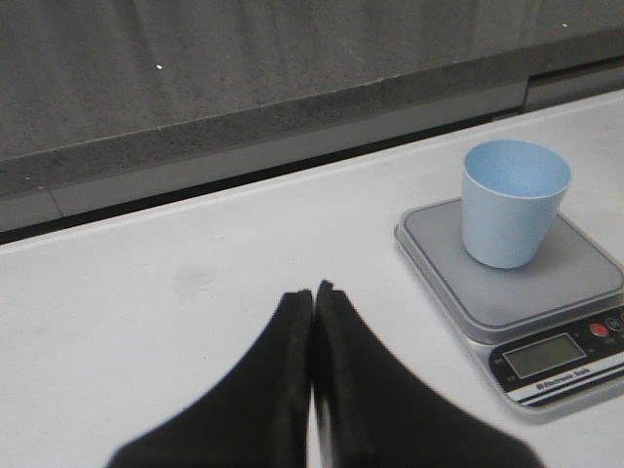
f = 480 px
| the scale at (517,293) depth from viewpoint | 37.2 centimetres |
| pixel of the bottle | not in this picture |
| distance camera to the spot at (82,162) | 48.6 centimetres |
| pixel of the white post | not in this picture |
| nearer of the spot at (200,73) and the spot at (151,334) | the spot at (151,334) |
